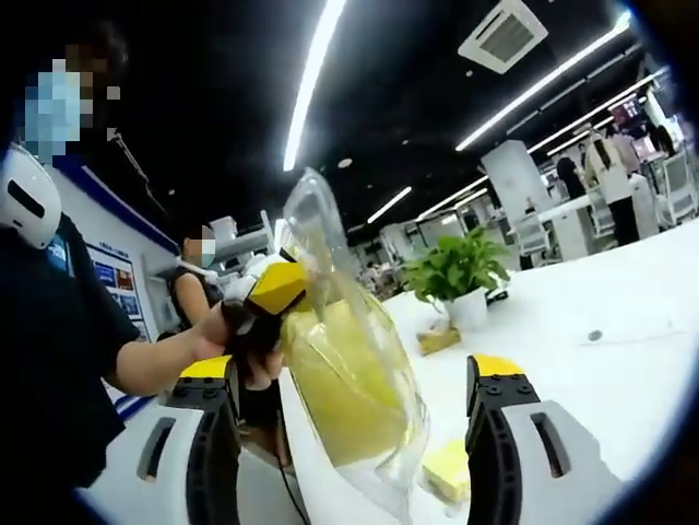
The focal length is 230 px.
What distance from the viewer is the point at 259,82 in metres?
1.592

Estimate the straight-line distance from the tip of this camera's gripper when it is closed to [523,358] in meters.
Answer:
0.467

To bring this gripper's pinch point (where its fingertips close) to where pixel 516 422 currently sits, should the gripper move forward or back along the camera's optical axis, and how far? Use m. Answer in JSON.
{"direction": "back", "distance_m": 0.083}

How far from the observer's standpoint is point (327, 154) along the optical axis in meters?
3.210

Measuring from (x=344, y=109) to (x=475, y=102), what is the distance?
2.085m

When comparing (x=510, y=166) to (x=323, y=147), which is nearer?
(x=323, y=147)

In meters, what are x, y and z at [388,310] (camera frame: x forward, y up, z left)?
(1.540, -0.353, -0.252)

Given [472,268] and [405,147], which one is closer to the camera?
[472,268]

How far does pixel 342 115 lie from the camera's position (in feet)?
8.242

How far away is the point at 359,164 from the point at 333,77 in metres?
1.895

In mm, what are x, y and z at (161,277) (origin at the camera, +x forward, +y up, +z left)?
(2167, -237, 2385)

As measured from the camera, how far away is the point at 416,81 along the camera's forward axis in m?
2.133

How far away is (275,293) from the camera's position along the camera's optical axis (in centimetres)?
12.0

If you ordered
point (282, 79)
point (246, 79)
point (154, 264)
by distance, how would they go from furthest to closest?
point (154, 264), point (282, 79), point (246, 79)

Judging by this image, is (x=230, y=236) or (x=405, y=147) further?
(x=405, y=147)

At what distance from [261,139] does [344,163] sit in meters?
1.524

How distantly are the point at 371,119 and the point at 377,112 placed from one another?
0.158m

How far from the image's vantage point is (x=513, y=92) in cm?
224.2

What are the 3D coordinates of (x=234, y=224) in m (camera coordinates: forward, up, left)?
(2.448, 0.393, 1.371)

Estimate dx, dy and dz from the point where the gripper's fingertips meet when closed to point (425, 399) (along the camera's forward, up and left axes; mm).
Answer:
(294, -256, -152)

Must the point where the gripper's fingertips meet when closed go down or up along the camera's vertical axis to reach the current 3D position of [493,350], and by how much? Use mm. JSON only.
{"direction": "down", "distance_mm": 179}

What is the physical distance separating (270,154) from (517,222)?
11.739 ft

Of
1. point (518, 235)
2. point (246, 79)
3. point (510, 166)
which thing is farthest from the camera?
point (510, 166)

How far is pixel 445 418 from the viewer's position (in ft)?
1.088

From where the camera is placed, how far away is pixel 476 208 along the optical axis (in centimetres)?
488.5

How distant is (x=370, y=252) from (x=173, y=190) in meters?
4.488

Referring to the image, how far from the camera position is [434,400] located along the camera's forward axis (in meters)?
0.402
